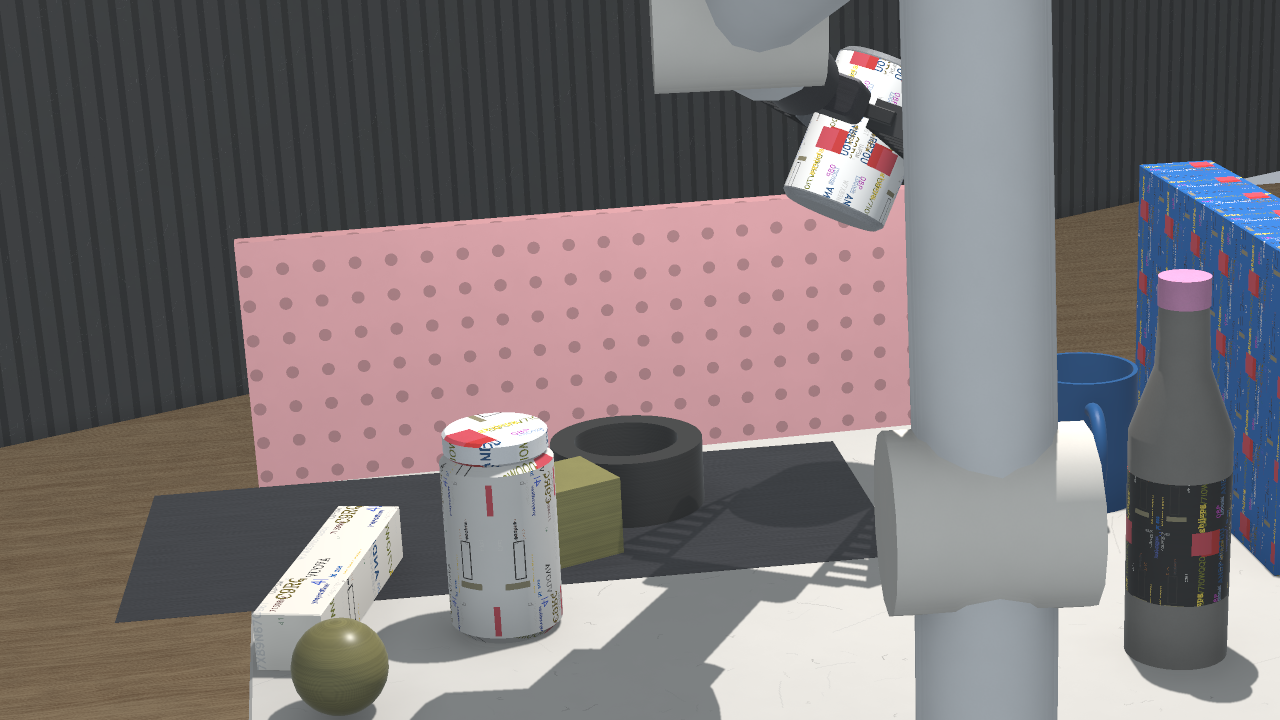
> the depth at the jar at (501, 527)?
1.31 m
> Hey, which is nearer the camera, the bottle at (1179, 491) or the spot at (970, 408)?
the spot at (970, 408)
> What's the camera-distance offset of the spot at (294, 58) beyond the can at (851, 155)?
3.26 m
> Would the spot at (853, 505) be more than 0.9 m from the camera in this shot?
yes
